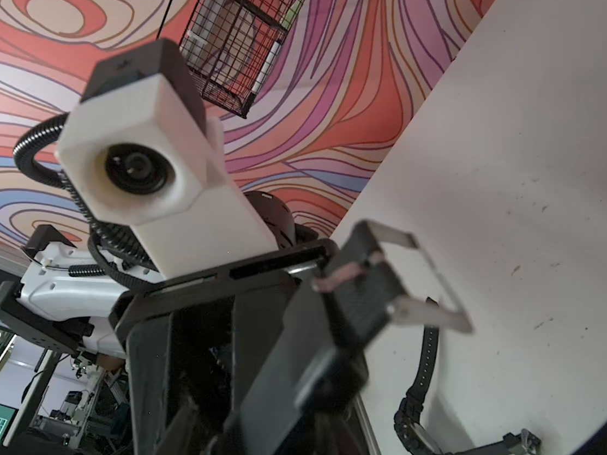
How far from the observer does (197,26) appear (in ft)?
1.795

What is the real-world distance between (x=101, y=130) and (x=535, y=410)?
1.239 feet

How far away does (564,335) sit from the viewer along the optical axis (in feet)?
1.098

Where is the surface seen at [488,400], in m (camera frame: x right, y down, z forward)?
(0.168, 0.148, 0.363)

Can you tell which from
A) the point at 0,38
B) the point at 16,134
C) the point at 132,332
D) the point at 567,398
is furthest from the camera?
the point at 16,134

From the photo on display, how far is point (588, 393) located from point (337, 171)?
50.9 cm

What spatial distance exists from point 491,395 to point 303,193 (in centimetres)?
47.3

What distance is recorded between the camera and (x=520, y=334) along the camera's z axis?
36.3cm

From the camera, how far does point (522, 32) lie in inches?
20.04

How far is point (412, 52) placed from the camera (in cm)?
66.1

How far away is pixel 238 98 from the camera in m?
0.602

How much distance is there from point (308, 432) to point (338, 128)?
666 millimetres

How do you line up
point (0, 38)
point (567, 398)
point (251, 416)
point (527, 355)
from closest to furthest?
point (251, 416)
point (567, 398)
point (527, 355)
point (0, 38)

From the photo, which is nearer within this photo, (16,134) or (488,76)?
(488,76)

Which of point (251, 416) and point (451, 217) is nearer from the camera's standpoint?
point (251, 416)

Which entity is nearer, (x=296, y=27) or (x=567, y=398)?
(x=567, y=398)

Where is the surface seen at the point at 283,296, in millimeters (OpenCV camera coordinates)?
(-8, 23, 134)

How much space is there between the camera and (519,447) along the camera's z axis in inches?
12.52

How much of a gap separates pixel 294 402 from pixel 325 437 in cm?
1.0

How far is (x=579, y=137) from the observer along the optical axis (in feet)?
1.279

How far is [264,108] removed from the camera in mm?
658

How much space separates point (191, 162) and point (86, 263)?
0.952 ft

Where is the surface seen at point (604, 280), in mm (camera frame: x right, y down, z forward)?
(240, 40, 327)
